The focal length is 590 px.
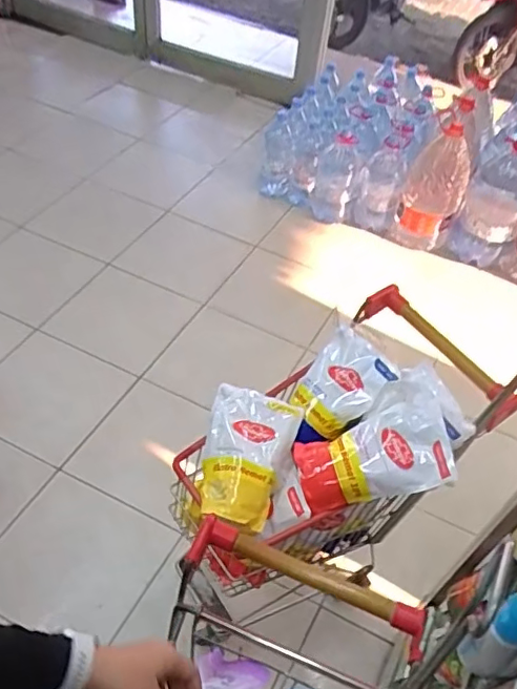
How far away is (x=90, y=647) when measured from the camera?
18.99 inches

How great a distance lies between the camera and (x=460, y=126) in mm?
2429

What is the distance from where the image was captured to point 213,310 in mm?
2222

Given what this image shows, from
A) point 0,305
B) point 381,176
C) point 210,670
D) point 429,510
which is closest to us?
point 210,670

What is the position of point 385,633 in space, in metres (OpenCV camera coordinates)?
(0.308, 0.697, 1.337)

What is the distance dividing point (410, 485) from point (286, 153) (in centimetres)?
202.9

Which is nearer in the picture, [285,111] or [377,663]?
[377,663]

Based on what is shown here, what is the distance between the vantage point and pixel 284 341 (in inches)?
85.12

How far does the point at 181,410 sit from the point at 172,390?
0.08 metres

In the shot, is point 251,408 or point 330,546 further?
point 330,546

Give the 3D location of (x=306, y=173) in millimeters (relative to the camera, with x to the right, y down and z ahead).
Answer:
(200, -696, 2673)

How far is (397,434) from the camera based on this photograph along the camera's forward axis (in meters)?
0.95

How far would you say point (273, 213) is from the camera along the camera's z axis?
2.78 meters

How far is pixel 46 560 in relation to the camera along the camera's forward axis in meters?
1.55

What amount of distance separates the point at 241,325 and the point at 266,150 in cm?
102.8

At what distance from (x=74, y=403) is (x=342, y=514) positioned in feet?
3.75

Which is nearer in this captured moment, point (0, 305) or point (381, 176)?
point (0, 305)

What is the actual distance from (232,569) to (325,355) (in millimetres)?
426

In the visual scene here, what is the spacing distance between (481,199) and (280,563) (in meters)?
2.11

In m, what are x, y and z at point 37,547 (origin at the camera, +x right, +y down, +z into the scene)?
(-0.617, 0.565, 1.567)

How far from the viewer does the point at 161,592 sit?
1.45 meters

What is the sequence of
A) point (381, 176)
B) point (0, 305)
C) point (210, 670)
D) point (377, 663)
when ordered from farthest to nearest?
point (381, 176) > point (0, 305) > point (377, 663) > point (210, 670)

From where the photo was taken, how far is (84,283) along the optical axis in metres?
2.43
